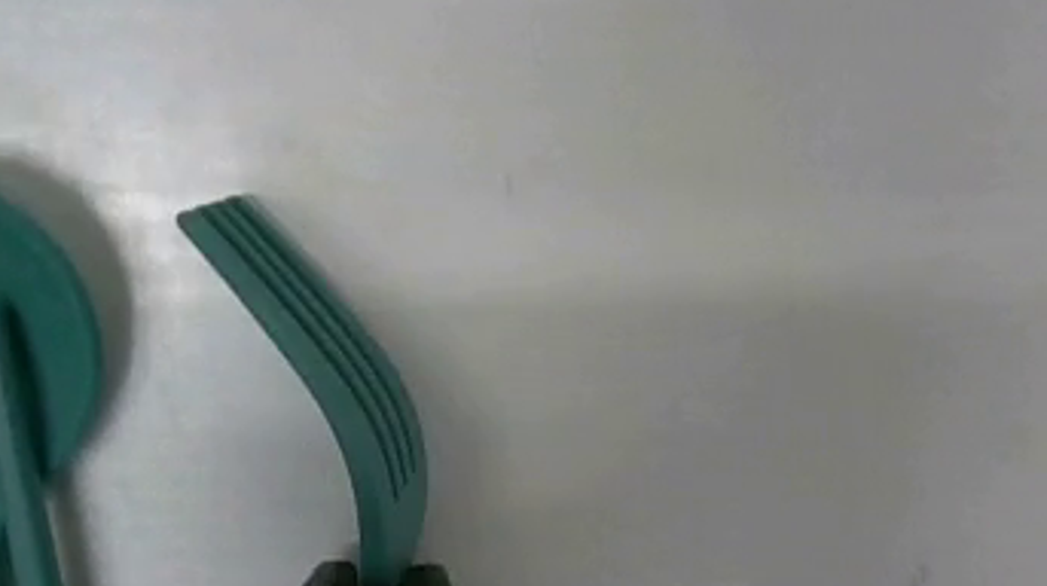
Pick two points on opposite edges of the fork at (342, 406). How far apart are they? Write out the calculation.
Actual size ≈ 4.7 cm
Edge pixels: (236, 196), (414, 547)
Size in pixels = √((414 - 236)² + (547 - 196)²) = 394 px
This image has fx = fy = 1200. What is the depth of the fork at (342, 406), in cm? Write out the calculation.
Depth = focal length × actual size / size in pixels = 1200 × 4.7 / 394 = 14.3 cm
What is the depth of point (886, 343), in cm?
14.4
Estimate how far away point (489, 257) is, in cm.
14.2
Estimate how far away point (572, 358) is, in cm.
14.4
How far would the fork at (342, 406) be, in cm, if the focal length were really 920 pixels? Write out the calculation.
Depth = focal length × actual size / size in pixels = 920 × 4.7 / 394 = 11.0 cm
